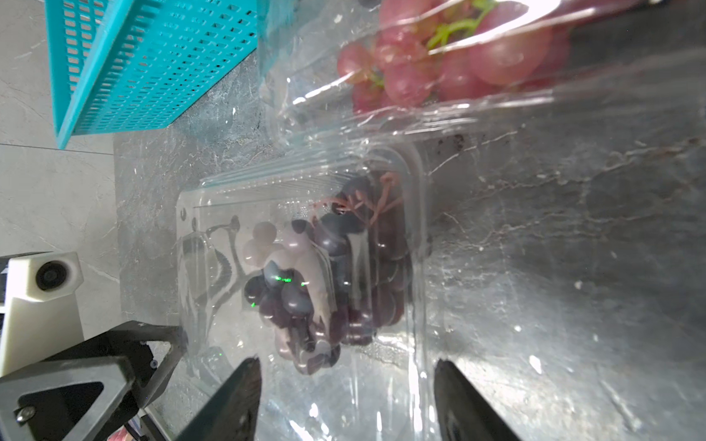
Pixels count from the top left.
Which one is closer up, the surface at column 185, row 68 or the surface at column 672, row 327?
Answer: the surface at column 672, row 327
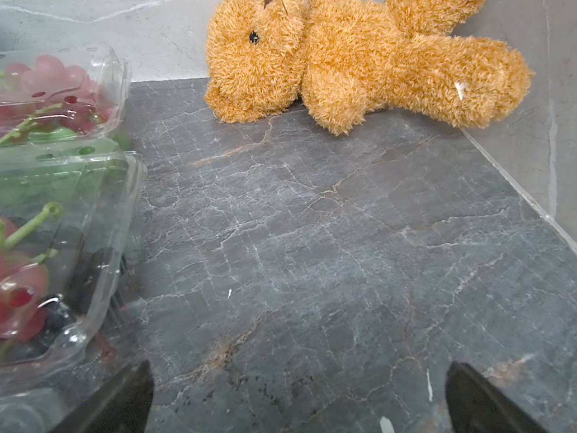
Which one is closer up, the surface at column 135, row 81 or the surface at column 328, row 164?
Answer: the surface at column 328, row 164
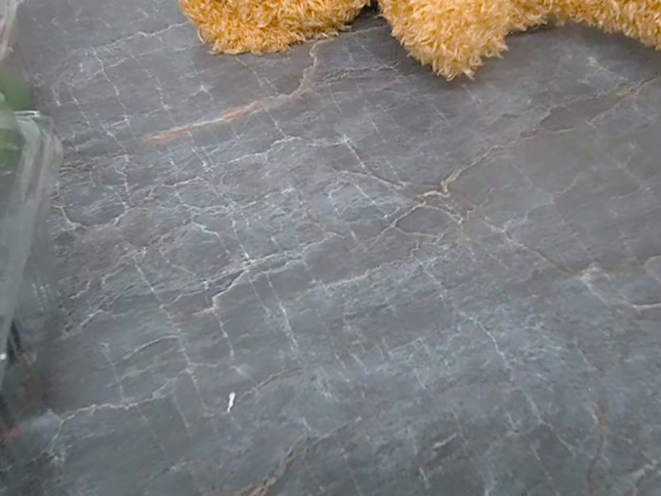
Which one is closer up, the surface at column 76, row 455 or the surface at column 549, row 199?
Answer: the surface at column 76, row 455
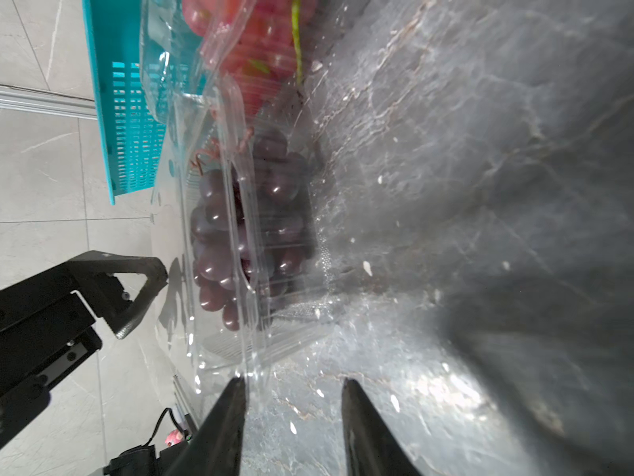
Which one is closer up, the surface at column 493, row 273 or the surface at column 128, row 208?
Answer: the surface at column 493, row 273
